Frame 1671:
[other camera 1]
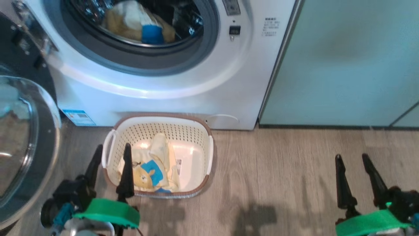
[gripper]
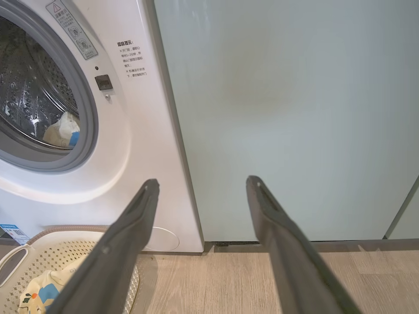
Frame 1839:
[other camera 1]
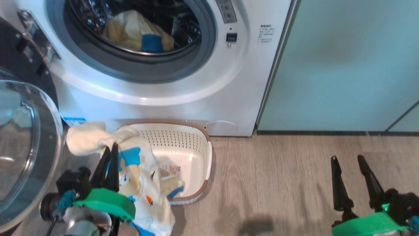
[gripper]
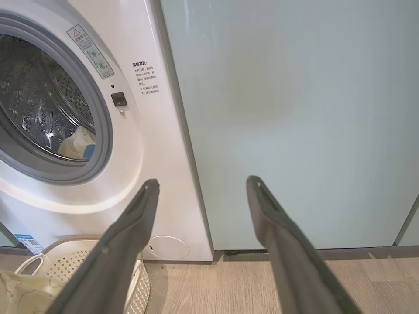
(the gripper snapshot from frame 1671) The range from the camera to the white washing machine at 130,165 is 40.9 cm.
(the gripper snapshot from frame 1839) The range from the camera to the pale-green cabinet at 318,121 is 33.9 cm.
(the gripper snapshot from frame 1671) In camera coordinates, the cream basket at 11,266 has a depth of 49.3 cm.
